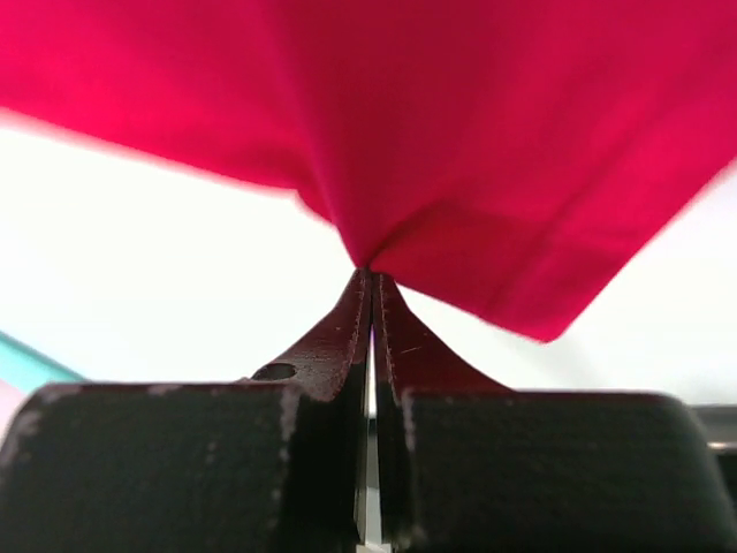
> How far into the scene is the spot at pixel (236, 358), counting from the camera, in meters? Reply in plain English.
The depth of the spot at pixel (236, 358) is 0.293 meters.
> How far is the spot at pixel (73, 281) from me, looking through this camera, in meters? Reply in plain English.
The spot at pixel (73, 281) has a depth from the camera of 0.296 meters.
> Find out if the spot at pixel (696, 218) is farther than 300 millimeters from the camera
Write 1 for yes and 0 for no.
0
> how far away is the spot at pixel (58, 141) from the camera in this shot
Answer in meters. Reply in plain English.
Looking through the camera, the spot at pixel (58, 141) is about 0.204 meters away.
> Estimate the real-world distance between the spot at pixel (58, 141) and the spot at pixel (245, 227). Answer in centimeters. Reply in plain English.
From the spot at pixel (58, 141) to the spot at pixel (245, 227) it is 9.8 centimeters.
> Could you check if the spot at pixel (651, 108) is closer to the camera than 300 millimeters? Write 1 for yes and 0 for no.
1
